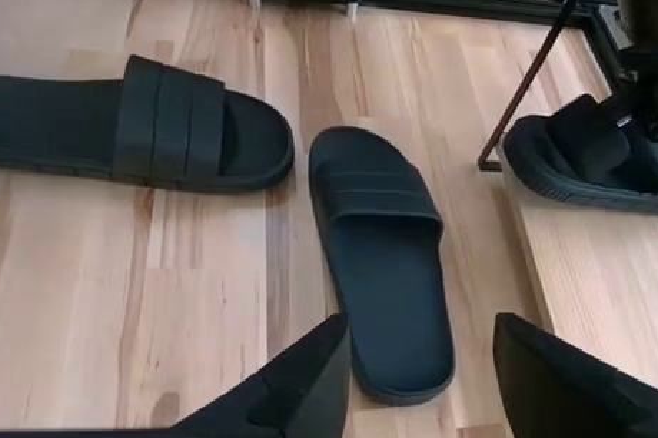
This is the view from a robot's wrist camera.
The actual length of the strap at (x=133, y=158) is close to 3.5 inches.
